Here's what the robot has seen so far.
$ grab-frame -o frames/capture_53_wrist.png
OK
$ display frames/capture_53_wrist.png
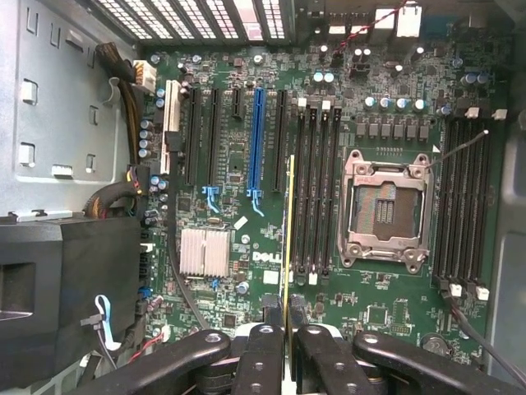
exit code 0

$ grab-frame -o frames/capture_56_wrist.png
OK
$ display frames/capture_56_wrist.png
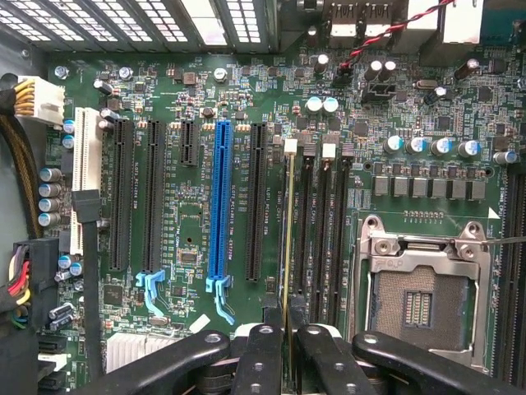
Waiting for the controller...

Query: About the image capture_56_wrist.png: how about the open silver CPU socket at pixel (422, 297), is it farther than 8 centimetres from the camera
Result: Yep
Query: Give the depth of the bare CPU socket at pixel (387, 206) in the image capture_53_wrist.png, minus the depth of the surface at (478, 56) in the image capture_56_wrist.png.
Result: 10.0 centimetres
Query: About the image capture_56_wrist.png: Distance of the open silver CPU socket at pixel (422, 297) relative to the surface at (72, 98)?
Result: About 24.1 centimetres
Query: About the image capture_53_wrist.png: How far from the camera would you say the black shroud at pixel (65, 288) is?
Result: About 20.4 centimetres
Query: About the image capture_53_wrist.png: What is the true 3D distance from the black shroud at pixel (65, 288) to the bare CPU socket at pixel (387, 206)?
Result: About 25.1 centimetres
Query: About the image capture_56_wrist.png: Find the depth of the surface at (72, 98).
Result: About 20.0 centimetres
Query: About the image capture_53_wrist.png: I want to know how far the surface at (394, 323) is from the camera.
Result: About 28.3 centimetres
